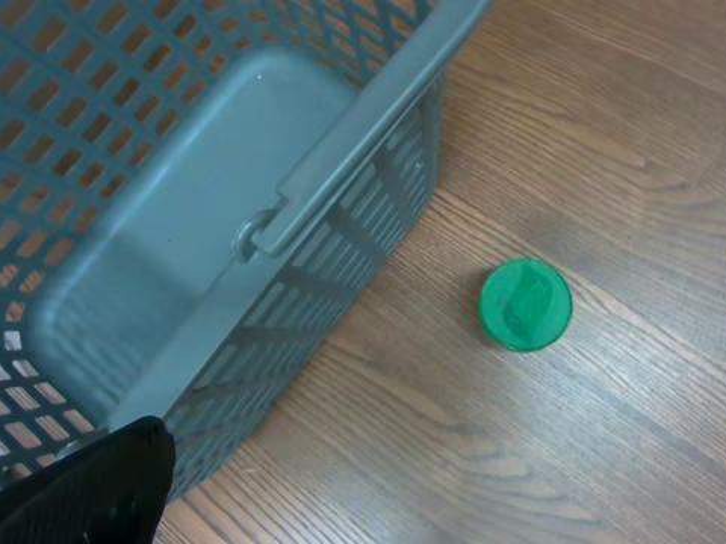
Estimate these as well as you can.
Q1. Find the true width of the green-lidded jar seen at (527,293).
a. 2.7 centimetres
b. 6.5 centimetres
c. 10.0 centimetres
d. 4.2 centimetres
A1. b.

